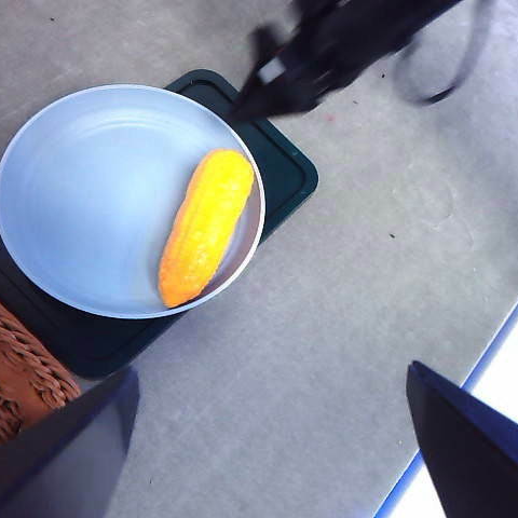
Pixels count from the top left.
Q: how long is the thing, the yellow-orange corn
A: 13.3 centimetres
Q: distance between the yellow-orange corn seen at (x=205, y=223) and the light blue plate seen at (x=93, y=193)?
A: 10.8 centimetres
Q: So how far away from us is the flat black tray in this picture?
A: 45.9 centimetres
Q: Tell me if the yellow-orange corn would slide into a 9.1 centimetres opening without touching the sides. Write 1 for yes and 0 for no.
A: 1
